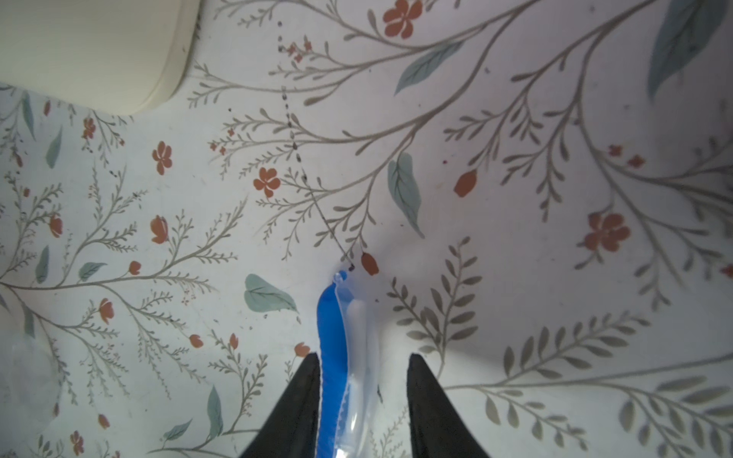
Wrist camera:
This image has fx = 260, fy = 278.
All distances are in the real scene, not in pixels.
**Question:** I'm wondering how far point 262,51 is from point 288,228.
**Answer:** roughly 83 mm

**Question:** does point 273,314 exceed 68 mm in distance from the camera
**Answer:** yes

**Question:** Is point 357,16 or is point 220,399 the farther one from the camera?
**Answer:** Point 220,399 is the more distant one.

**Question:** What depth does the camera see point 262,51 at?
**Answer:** Somewhere near 127 mm.

